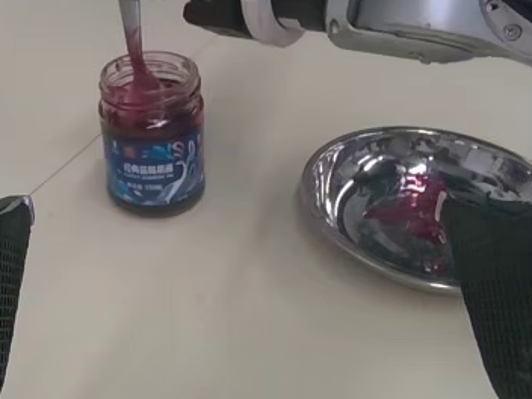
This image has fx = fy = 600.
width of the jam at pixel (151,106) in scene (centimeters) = 5.3
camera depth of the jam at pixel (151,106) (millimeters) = 299
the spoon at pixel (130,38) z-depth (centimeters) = 33.2
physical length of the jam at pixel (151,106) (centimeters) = 8.9
